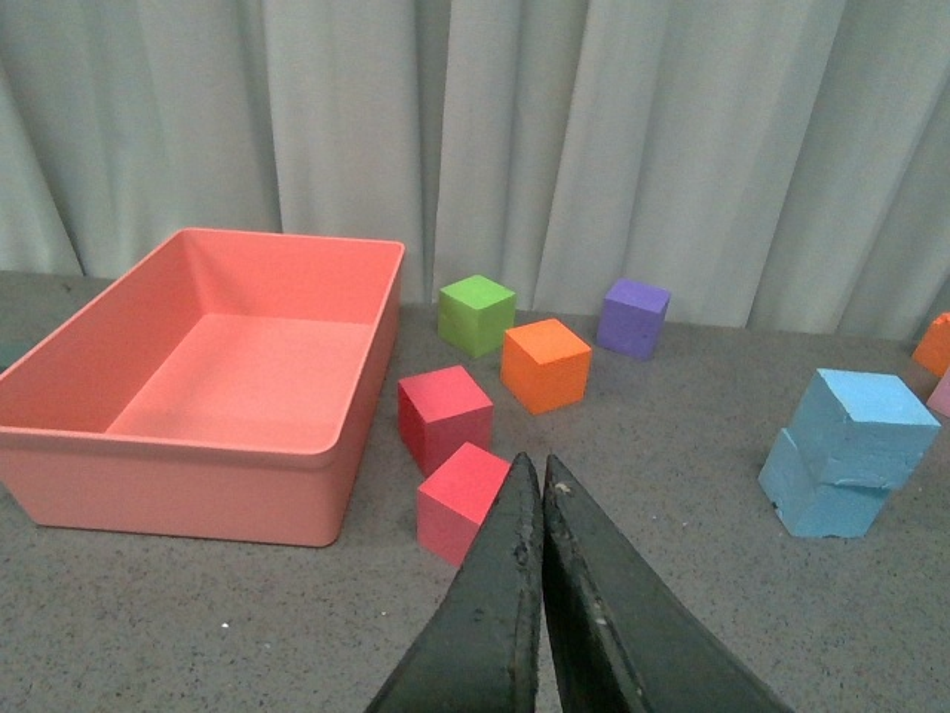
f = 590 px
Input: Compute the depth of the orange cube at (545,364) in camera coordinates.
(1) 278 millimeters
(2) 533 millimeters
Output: 2
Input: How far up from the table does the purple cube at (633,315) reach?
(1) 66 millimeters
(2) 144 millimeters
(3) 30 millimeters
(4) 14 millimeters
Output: 1
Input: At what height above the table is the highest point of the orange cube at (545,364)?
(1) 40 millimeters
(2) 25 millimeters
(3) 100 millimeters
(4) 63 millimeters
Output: 4
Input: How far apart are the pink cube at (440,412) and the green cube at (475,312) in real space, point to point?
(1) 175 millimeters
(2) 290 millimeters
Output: 1
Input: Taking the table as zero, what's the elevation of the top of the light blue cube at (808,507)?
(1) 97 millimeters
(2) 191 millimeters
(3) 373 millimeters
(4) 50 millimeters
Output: 4
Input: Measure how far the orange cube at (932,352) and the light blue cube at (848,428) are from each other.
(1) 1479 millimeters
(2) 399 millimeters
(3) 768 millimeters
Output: 2
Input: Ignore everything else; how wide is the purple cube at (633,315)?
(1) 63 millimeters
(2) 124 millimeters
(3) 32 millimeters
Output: 1
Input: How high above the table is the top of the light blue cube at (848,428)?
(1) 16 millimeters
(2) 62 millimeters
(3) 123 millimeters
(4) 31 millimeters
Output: 3
